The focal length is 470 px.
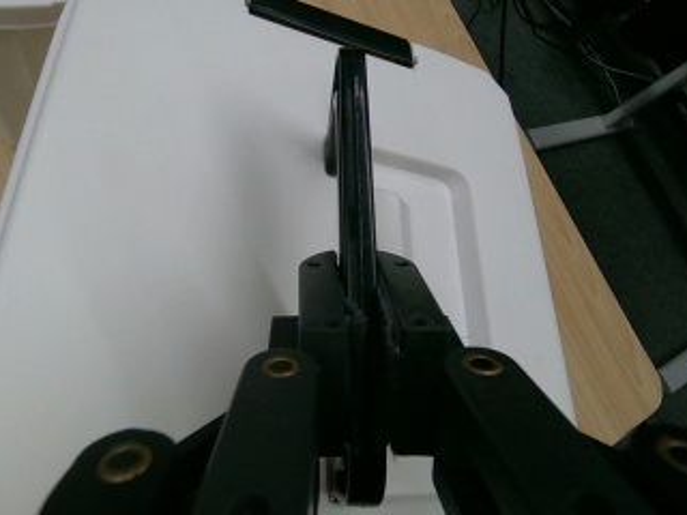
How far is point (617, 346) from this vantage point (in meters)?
0.436

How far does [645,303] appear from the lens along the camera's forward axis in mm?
1407

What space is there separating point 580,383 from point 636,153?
1.510 m

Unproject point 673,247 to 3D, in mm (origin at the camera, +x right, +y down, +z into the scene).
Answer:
(1044, -31, 1540)

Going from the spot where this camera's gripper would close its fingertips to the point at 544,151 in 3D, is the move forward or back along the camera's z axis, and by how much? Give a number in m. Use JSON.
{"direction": "forward", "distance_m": 1.315}

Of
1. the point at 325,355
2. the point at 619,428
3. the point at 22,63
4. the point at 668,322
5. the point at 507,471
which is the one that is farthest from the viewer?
the point at 668,322

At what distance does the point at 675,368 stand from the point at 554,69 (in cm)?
98.5

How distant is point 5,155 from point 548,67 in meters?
1.662

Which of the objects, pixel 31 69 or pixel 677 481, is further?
pixel 31 69

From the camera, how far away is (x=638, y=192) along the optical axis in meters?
1.557

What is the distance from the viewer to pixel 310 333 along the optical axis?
0.079m

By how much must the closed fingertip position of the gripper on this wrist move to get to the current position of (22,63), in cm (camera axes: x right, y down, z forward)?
(-16.0, -10.2, 10.6)

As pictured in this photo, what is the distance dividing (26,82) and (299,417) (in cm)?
25.9

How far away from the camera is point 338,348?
7.9 centimetres

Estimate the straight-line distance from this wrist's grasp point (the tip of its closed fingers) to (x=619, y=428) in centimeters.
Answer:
40.0

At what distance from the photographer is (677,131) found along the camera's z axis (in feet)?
5.771

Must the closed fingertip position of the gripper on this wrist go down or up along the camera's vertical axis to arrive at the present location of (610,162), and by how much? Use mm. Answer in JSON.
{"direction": "up", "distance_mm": 314}

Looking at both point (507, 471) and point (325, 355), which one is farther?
point (325, 355)

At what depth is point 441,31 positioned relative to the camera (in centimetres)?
46.8

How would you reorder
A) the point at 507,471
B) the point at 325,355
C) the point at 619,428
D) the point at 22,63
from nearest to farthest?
1. the point at 507,471
2. the point at 325,355
3. the point at 22,63
4. the point at 619,428

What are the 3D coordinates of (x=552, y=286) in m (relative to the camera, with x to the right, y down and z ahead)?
(0.186, 0.026, 0.427)

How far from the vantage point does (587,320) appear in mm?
431

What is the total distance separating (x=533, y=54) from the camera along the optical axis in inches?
61.41

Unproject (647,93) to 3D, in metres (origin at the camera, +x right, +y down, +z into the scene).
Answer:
(0.886, -0.481, 1.412)

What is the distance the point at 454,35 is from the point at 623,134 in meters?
1.429

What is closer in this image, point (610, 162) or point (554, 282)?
point (554, 282)
